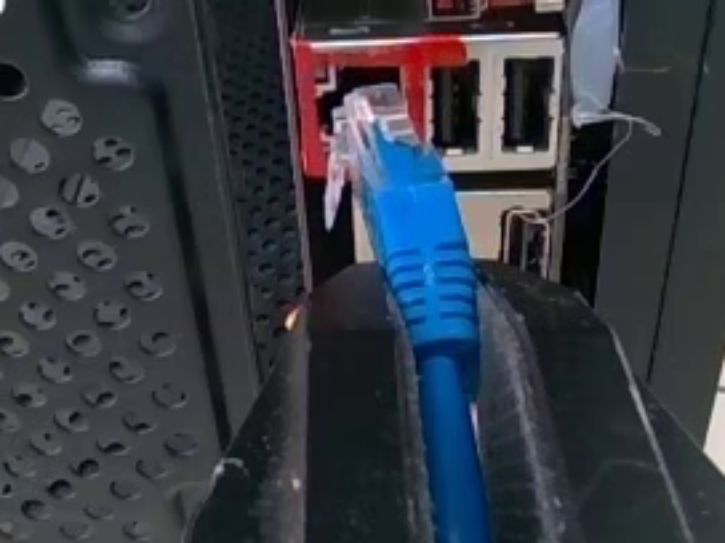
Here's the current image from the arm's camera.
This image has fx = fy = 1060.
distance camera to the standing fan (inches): No standing fan visible
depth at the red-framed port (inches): 4.8
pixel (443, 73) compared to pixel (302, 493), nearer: pixel (302, 493)
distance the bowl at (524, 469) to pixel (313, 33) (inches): Not in this picture
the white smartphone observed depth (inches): Not in frame
